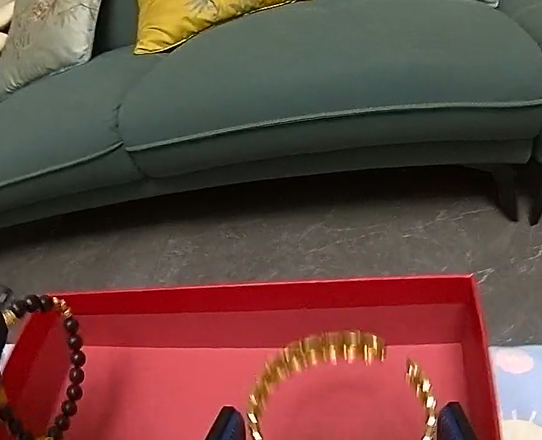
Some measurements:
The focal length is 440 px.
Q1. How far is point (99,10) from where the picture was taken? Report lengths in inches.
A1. roughly 43.1 in

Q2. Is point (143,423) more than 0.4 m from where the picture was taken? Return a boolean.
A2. false

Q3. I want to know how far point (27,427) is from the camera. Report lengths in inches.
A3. roughly 8.0 in

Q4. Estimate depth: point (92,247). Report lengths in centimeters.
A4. roughly 108.2 cm

